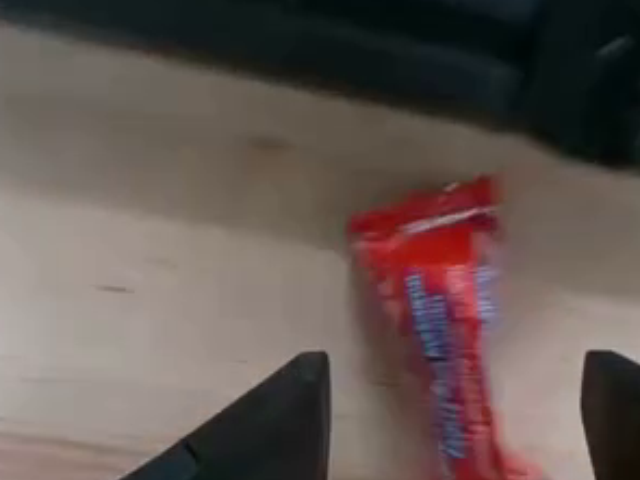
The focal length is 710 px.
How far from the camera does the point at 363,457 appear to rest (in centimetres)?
12.9

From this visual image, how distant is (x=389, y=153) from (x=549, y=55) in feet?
0.106

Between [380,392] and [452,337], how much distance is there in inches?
0.82

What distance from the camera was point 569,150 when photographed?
0.361ft

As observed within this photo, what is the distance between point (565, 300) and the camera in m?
0.127

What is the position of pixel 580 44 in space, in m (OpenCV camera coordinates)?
(0.039, -0.029, 0.102)

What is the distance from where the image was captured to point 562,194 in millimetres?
125

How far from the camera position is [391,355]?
127 mm

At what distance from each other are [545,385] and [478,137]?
1.88 inches

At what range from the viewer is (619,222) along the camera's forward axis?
4.96 inches

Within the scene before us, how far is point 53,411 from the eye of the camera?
12.7 cm

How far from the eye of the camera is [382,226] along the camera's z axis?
11.8cm

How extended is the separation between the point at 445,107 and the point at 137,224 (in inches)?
2.21

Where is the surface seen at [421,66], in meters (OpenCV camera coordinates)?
(0.017, -0.028, 0.113)

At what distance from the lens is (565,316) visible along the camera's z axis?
127mm

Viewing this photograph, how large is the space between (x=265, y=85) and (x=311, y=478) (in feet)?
0.217

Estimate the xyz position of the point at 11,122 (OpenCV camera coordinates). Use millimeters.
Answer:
(-50, -19, 123)

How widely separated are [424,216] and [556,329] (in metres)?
0.035
